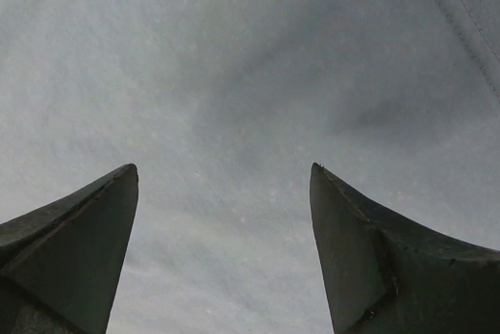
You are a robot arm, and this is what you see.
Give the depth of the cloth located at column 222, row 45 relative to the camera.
16.4 centimetres
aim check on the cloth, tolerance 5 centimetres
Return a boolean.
True
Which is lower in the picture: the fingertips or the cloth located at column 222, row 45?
The fingertips
